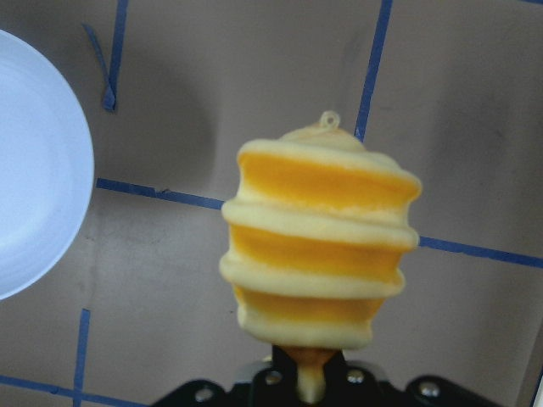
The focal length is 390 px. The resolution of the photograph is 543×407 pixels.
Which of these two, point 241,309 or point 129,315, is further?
point 129,315

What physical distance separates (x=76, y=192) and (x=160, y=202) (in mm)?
77

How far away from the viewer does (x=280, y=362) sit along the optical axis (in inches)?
4.91

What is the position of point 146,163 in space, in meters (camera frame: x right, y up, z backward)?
(-0.126, 0.040, -0.392)

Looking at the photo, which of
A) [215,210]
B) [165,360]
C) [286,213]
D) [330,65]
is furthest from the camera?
[165,360]

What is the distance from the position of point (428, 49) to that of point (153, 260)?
13.31 inches

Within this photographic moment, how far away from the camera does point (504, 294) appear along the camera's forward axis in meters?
0.397

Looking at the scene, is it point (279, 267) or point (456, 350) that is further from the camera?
point (456, 350)

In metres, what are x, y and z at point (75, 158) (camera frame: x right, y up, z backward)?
(-0.190, 0.044, -0.380)

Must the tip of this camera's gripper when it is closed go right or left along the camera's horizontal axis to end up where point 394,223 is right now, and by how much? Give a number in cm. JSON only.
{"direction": "right", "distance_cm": 2.6}

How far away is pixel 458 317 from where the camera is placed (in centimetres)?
40.3

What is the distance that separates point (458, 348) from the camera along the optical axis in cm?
40.8

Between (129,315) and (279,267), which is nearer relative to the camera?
(279,267)

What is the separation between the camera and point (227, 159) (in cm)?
39.0

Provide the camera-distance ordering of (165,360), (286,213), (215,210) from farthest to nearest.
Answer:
(165,360)
(215,210)
(286,213)

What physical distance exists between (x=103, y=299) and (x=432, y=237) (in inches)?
13.57

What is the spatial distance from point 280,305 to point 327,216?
31mm

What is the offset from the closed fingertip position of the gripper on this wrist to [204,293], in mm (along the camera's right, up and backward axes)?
(-83, -37, -252)

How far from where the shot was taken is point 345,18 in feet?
1.198

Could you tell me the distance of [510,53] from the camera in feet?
1.190

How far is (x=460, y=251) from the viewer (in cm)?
39.3

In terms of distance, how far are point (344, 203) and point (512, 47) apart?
34.5cm

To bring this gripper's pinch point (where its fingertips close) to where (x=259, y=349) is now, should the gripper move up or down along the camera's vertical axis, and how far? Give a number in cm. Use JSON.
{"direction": "down", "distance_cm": 9.8}

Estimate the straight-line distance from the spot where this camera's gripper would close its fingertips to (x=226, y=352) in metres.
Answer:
0.287

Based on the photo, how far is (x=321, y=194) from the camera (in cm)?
11.8

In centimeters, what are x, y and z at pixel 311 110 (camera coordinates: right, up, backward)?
(3.7, 8.9, -37.9)

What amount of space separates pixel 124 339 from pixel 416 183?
0.388 m
